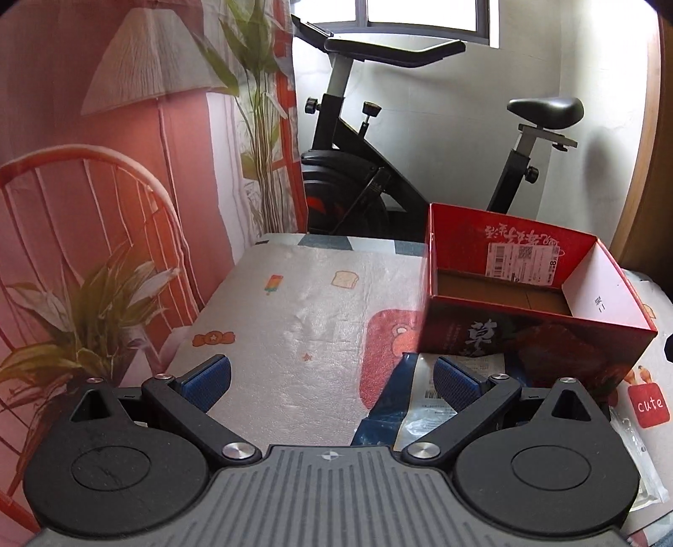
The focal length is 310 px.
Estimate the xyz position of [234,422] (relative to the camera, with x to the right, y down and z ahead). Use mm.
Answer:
(-107, 153, 315)

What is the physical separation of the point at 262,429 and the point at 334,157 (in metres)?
0.798

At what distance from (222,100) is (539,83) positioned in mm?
1118

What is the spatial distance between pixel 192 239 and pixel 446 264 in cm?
40.0

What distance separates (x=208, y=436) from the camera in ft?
0.212

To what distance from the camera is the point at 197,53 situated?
32.1cm

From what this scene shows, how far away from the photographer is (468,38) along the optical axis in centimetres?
86.3

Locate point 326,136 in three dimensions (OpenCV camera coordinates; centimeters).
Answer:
(-1.4, -44.2, 87.4)

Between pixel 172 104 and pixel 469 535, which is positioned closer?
pixel 469 535

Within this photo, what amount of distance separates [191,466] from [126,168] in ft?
1.084

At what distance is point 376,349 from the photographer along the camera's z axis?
0.401 meters

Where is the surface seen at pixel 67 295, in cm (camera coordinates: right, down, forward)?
(-24.1, 1.1, 21.3)

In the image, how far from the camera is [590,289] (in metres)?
0.369

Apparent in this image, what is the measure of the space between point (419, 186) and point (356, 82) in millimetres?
477

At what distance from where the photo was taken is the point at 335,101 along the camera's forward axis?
31.53 inches

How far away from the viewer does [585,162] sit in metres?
0.706

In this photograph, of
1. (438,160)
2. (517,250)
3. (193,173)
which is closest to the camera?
(193,173)

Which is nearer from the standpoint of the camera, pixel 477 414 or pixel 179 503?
pixel 179 503

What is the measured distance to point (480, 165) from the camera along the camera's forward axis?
1.060 meters

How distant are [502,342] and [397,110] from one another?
3.344ft

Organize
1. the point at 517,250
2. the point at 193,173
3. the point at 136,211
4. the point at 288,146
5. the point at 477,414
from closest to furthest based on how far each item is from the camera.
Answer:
the point at 477,414 < the point at 136,211 < the point at 193,173 < the point at 517,250 < the point at 288,146

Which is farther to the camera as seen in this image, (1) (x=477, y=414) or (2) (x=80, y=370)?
(2) (x=80, y=370)

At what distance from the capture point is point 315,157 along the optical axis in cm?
90.7
